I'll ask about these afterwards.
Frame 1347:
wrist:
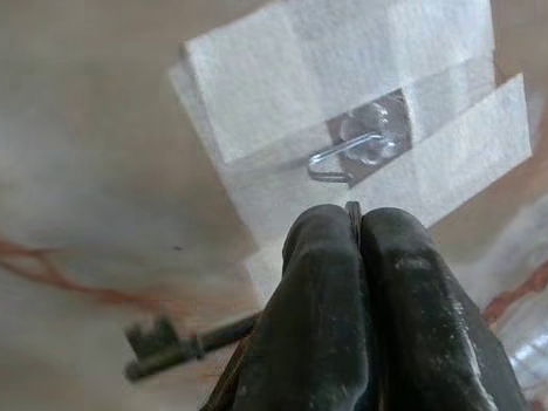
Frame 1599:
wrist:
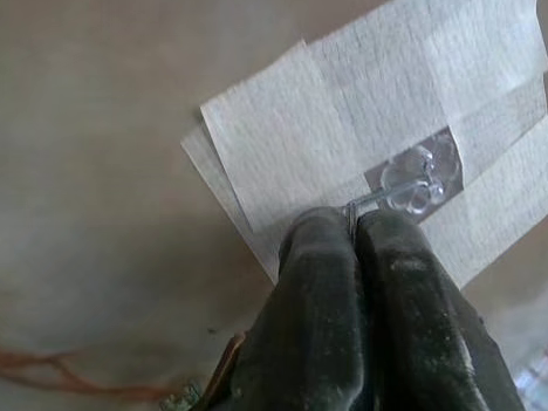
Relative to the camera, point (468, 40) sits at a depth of 10.9 centimeters.
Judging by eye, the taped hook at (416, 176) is 12.0 centimeters from the camera.
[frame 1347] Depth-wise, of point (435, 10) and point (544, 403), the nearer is point (435, 10).
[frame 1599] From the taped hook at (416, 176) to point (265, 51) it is 5.2 centimeters.
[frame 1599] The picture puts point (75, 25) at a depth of 8.3 centimeters.
